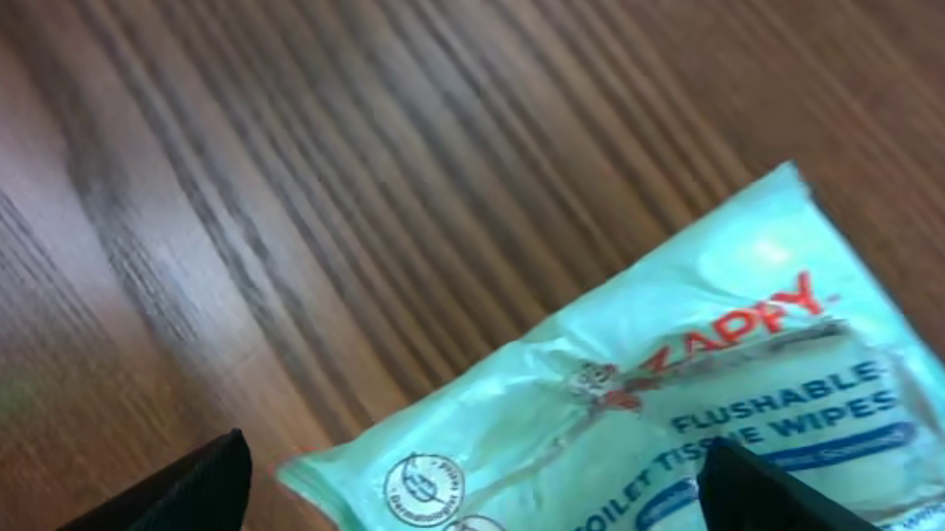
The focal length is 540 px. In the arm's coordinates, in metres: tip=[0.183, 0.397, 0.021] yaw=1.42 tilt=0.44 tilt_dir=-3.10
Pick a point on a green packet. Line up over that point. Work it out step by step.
Green packet: at (747, 343)
Spot straight below the gripper: (485, 422)
Error right in the image ≈ 0.057 m
Error up in the image ≈ 0.019 m
Image right, in the arm's axes = (cos(yaw), sin(yaw)) = (cos(1.42), sin(1.42)) = (0.150, 0.989)
Image up, in the arm's axes = (-sin(yaw), cos(yaw)) = (-0.989, 0.150)
Move = error right * image right + error up * image up = 0.057 * (0.150, 0.989) + 0.019 * (-0.989, 0.150) = (-0.010, 0.059) m
Goal = tip + move = (0.183, 0.397) + (-0.010, 0.059) = (0.173, 0.456) m
Length of the move = sqrt((-0.010)^2 + 0.059^2) = 0.060 m
Already lined up (within 0.02 m)? 0.060 >= 0.02, so no
